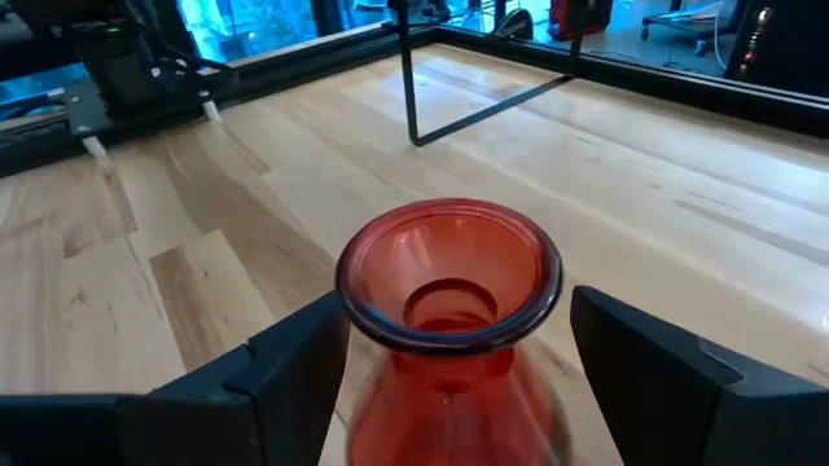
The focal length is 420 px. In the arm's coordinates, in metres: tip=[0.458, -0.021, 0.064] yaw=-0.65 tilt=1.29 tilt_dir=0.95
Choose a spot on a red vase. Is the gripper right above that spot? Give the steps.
Red vase: at (450, 277)
Where the gripper would land: (463, 304)
Gap right in the image: about -0.003 m
Gap up in the image: about -0.005 m (measured in the arm's xy plane; from this camera angle, the point appears above the landing spot)
Image right, in the arm's axes = (cos(yaw), sin(yaw)) = (cos(-0.65), sin(-0.65)) = (0.796, -0.605)
Image up, in the arm's axes = (-sin(yaw), cos(yaw)) = (0.605, 0.796)
Move = gap right * image right + gap up * image up = -0.003 * (0.796, -0.605) + (-0.005) * (0.605, 0.796) = (-0.005, -0.002) m
Goal = tip + move = (0.458, -0.021) + (-0.005, -0.002) = (0.453, -0.023) m
Distance to move = sqrt((-0.005)^2 + (-0.002)^2) = 0.005 m
Lined up (within 0.02 m)? 0.005 < 0.02, so yes
